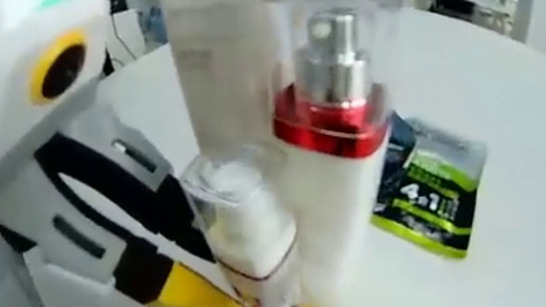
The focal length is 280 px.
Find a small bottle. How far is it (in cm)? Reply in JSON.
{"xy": [250, 232], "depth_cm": 8.7}
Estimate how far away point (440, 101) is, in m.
0.320
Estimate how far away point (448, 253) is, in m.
0.175
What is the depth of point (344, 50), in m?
0.071
